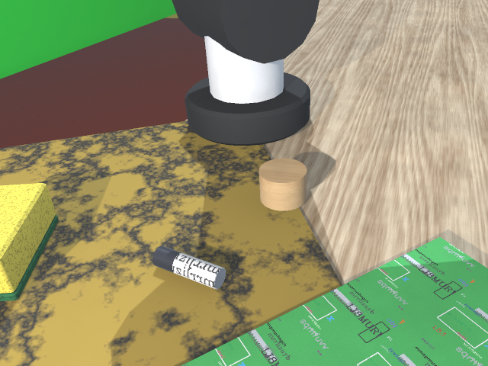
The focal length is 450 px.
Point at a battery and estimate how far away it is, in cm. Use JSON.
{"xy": [189, 267], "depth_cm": 29.3}
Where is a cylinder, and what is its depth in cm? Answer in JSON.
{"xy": [283, 184], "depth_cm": 34.6}
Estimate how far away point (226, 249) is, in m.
0.324
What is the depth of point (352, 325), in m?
0.250
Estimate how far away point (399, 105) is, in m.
0.520
